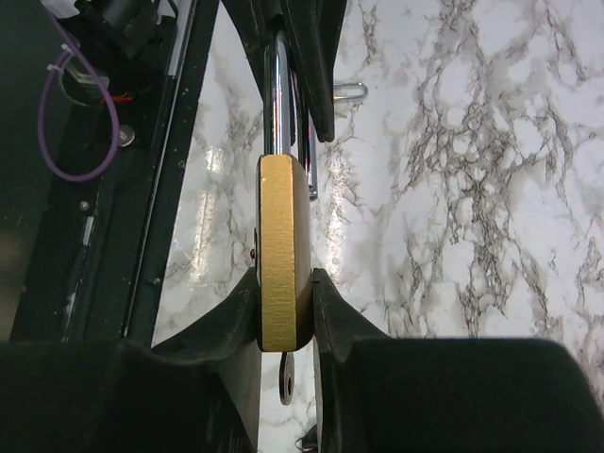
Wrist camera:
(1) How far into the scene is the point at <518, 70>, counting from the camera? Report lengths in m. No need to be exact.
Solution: Somewhere near 0.53m.
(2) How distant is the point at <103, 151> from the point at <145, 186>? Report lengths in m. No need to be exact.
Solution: Around 0.07m.
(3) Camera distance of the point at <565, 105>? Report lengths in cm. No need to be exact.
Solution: That's 52cm.
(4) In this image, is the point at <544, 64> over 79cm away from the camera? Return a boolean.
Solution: false
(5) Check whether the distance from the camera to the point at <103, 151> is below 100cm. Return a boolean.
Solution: true
